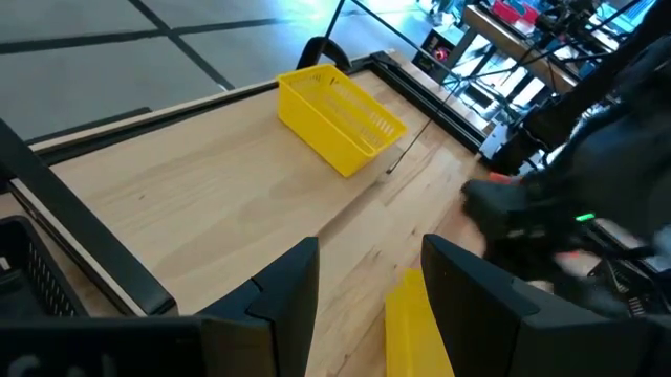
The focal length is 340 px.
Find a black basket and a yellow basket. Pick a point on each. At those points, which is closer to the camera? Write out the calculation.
Black basket: at (38, 294), depth: about 25.4 cm
Yellow basket: at (318, 89), depth: about 51.7 cm
Depths: 25.4 < 51.7
Answer: black basket
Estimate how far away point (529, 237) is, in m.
0.28
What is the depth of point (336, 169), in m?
0.45
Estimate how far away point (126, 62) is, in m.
1.70
